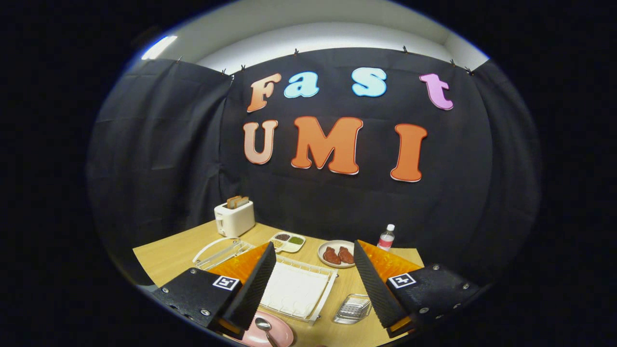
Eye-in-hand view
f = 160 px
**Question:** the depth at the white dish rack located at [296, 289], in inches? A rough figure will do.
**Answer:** 14

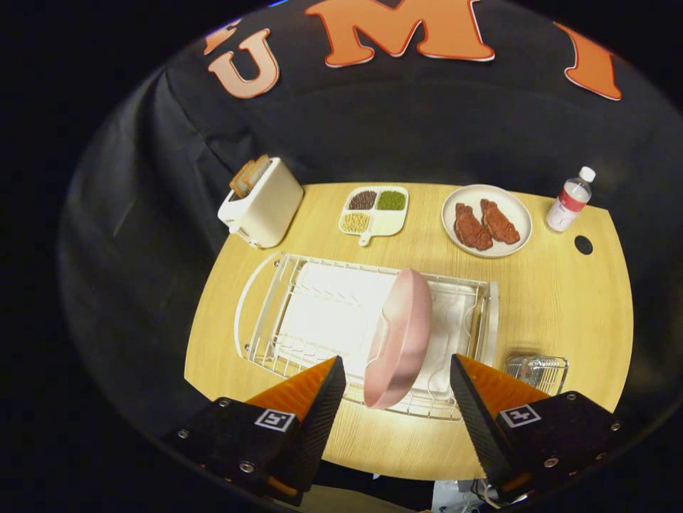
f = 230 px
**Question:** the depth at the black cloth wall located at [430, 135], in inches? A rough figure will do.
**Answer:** 18

